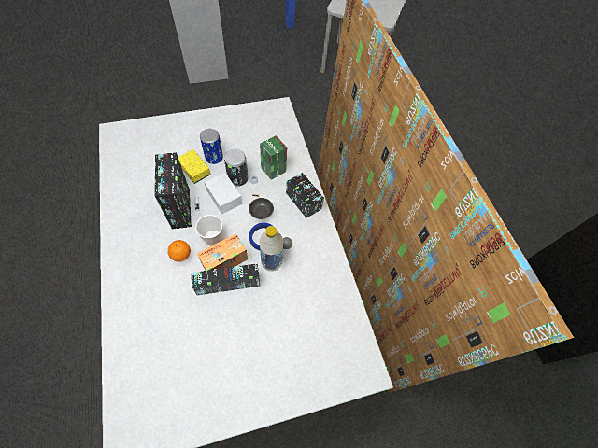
Estimate the true distance between the can near (211, 146) and the cup near (209, 229). A rough figure will do. -> 1 ft
Give me the depth of the box near (305, 195). A rough figure will do. -> 4 ft
Is the can near (211, 146) more distant from the camera than 9 ft? -> no
farther from camera: the sponge near (193, 166) than the spot at (209, 285)? -> yes
Depth reading at the cup near (209, 229)? A rough figure will do. -> 4 ft
Which sits in front relative to the camera, the spot at (163, 188) or the spot at (207, 134)? -> the spot at (163, 188)
From the camera's viewpoint, is the spot at (193, 156) closer in than the spot at (417, 399)? -> yes
